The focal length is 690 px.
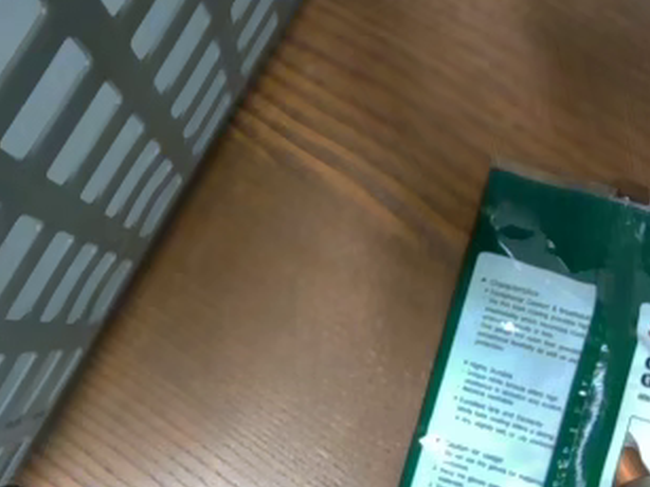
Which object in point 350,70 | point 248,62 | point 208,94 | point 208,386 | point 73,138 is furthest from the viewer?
point 350,70

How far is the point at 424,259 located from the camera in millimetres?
298

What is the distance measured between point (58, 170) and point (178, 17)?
0.054m

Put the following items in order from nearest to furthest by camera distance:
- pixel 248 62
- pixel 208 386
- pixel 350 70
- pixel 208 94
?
1. pixel 208 94
2. pixel 248 62
3. pixel 208 386
4. pixel 350 70

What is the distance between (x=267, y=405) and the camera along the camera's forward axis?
290mm

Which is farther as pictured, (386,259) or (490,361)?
(386,259)

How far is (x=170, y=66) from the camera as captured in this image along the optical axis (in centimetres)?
20.2

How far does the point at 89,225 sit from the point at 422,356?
0.484 feet

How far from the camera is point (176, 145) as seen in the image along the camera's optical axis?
0.240 metres

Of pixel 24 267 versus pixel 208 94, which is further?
pixel 208 94

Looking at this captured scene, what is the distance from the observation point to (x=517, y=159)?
0.997ft

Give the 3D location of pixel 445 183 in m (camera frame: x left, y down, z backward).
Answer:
(-0.054, -0.026, -0.304)

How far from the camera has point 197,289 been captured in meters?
0.302

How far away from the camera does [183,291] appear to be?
0.302 m

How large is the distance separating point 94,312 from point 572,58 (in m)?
0.233

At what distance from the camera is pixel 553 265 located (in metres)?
0.284

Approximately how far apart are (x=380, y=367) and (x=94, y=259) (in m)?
0.127

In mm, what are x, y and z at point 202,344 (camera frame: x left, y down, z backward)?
(52, 43, -297)

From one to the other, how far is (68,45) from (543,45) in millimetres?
229

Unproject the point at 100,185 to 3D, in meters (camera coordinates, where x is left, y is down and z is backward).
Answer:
(0.064, -0.016, -0.201)

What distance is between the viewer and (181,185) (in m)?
0.273

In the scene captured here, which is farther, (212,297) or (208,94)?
(212,297)

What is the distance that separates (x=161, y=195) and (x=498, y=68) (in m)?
0.162
